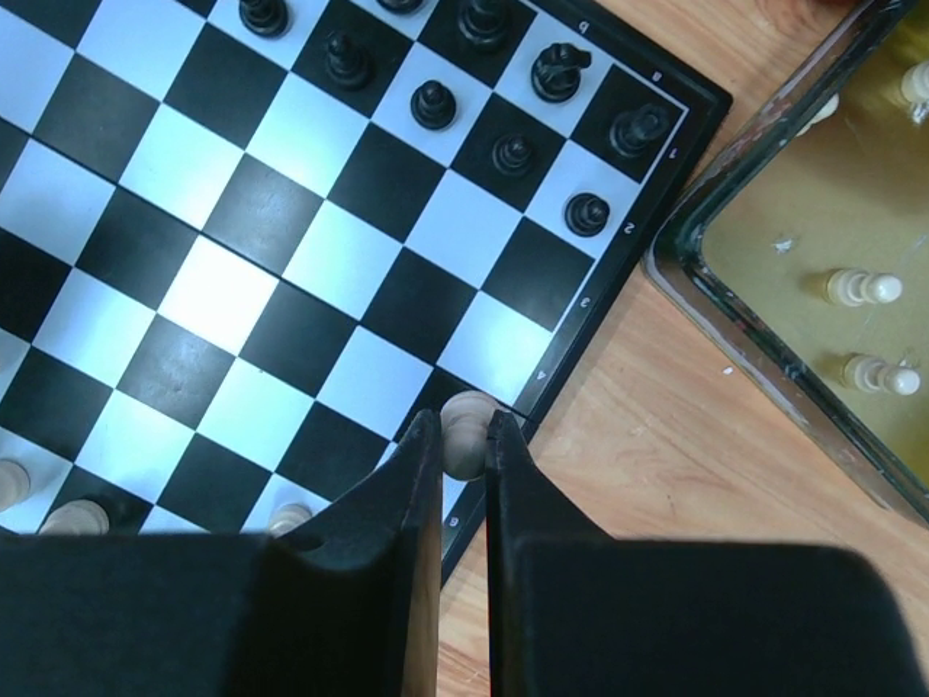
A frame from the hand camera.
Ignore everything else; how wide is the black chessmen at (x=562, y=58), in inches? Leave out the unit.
0.7
